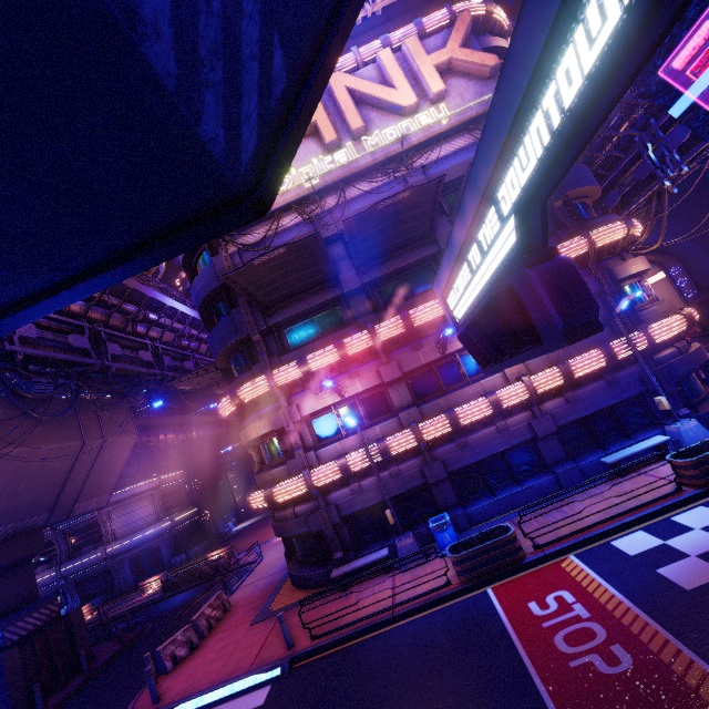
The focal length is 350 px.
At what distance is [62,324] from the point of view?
1833 cm

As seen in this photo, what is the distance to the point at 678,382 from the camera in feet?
49.1

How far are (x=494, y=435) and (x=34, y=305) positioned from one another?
620 inches

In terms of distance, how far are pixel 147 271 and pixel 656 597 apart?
34761 mm

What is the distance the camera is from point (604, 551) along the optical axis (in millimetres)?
9969

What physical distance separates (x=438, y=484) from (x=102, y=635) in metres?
24.9

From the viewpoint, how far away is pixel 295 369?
623 inches

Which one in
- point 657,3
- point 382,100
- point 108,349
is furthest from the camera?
point 108,349

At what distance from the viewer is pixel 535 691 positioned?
22.1 feet

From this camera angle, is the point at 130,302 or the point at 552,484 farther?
the point at 130,302

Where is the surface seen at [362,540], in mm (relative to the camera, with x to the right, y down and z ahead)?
(372, 8297, 15852)

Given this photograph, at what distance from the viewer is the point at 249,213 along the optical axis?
2246mm

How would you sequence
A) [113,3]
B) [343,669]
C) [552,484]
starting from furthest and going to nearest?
[552,484], [343,669], [113,3]

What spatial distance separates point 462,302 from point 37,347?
19.8 metres

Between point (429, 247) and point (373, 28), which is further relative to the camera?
point (373, 28)

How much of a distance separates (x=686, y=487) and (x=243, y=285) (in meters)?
16.7

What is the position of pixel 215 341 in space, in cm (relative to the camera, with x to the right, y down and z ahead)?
(-715, -65, 1822)

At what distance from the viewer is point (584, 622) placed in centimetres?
785

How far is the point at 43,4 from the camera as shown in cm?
109

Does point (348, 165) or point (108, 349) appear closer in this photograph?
point (348, 165)

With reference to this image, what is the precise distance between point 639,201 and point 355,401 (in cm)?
1878

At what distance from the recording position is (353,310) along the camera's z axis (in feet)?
56.5

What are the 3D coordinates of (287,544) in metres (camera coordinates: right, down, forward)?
(-3.61, 10.22, 19.08)
